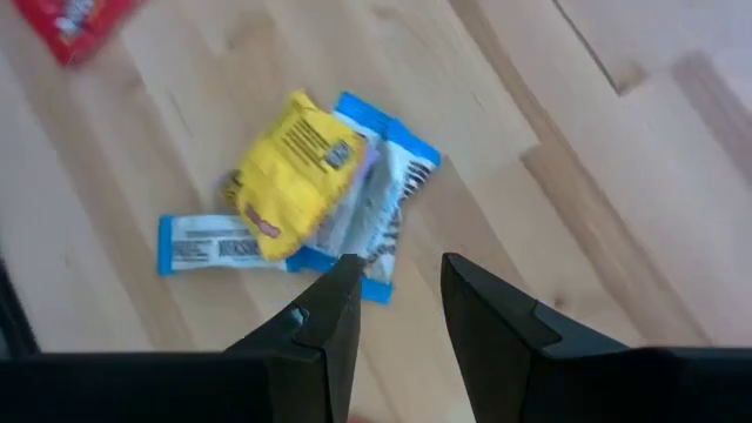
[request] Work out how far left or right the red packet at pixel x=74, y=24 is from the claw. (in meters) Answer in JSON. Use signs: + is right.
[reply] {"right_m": -0.200}
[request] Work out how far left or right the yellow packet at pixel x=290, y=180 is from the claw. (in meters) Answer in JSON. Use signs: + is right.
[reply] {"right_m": -0.050}
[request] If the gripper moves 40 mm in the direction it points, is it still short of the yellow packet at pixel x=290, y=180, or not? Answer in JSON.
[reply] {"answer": true}
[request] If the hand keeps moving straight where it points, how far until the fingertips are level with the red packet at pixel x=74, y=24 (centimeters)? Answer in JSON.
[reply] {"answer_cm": 16.8}
